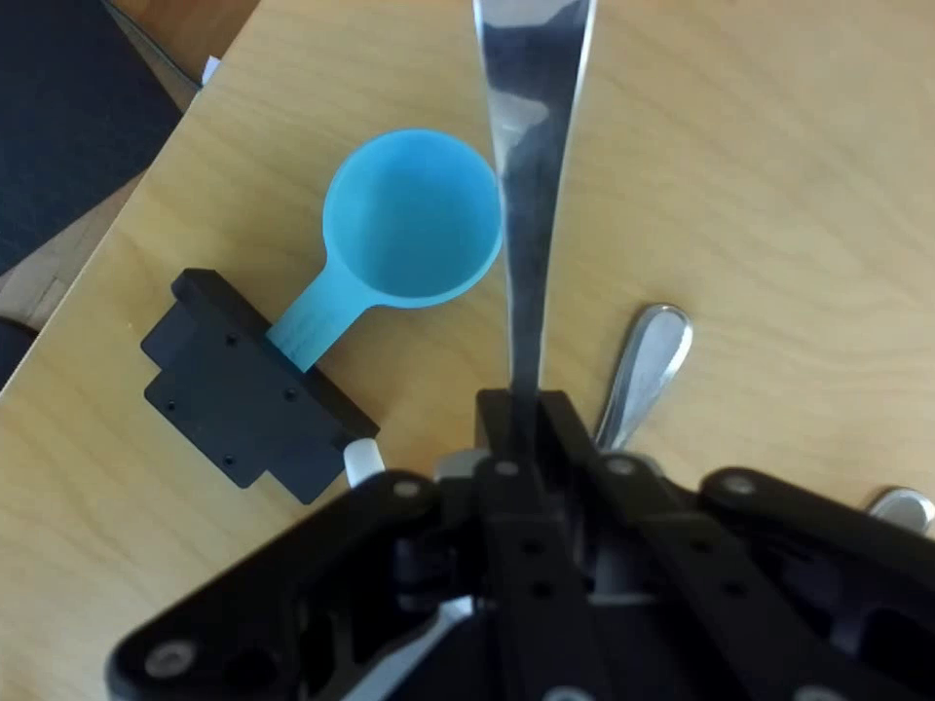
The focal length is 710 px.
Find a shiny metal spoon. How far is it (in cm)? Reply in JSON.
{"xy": [659, 337], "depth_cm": 31.3}
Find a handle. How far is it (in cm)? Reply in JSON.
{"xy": [330, 303], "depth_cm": 28.2}
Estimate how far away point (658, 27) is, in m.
0.320
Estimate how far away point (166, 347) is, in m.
0.297
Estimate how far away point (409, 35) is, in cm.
31.9
